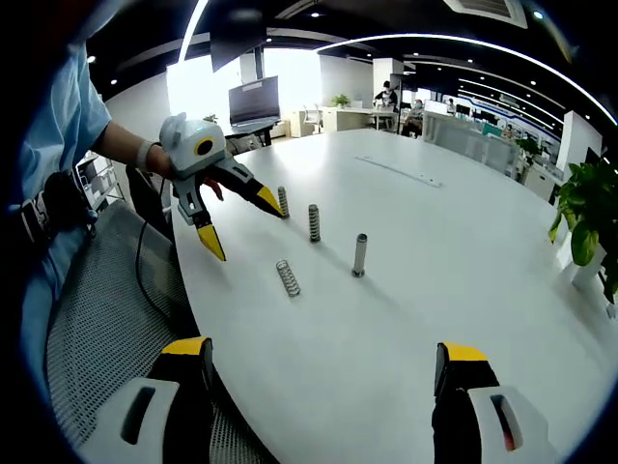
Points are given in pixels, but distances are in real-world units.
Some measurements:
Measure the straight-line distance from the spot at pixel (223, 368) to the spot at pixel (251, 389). 3.7 cm
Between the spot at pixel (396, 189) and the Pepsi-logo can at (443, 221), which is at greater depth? This photo doesn't show any Pepsi-logo can.
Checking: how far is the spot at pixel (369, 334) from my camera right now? 19.1 cm
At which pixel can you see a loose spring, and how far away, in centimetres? (287, 276), 24.7 cm
